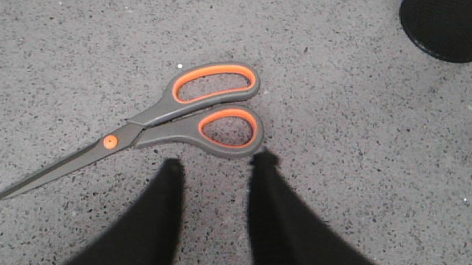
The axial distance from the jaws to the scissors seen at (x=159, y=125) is one hundred seventy-seven millimetres.
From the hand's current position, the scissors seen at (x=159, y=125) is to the left.
